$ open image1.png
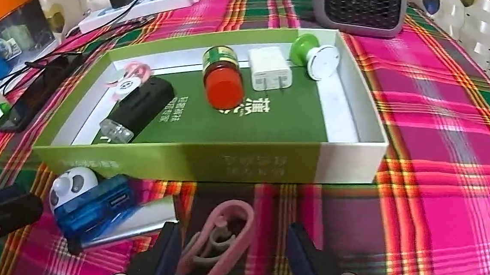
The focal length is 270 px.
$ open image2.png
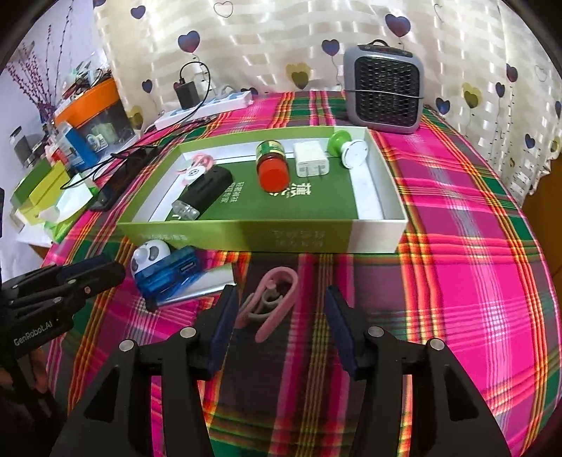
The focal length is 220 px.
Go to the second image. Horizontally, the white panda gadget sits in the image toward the left.
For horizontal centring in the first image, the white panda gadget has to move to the right.
